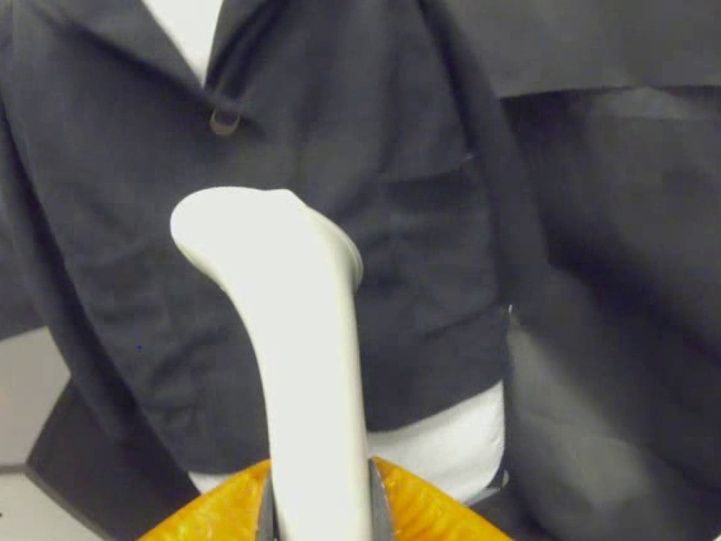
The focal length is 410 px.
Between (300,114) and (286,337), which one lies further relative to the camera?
(300,114)

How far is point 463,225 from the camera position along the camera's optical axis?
325mm

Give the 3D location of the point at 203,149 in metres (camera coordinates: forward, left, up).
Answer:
(0.255, 0.105, 0.097)

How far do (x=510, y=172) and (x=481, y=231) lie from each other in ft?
0.236

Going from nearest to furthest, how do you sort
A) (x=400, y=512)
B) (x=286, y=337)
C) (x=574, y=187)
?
(x=400, y=512), (x=286, y=337), (x=574, y=187)

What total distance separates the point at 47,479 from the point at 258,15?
42.1 centimetres

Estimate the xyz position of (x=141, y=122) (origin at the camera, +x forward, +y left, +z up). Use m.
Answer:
(0.234, 0.146, 0.120)

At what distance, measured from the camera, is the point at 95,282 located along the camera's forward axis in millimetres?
259

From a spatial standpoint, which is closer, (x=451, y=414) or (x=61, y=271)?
(x=61, y=271)

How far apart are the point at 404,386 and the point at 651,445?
22.77 inches

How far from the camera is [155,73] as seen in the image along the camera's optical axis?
0.722ft

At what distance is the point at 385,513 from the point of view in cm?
9.4

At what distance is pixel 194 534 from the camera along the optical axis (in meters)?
0.078

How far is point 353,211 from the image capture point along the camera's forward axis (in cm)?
29.1

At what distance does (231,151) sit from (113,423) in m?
0.302

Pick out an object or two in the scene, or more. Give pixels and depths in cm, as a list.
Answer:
- white garment steamer [298, 346]: 12.6 cm
- dark jacket [323, 198]: 28.2 cm

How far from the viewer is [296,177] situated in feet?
0.894

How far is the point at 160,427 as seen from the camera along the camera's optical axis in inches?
11.83
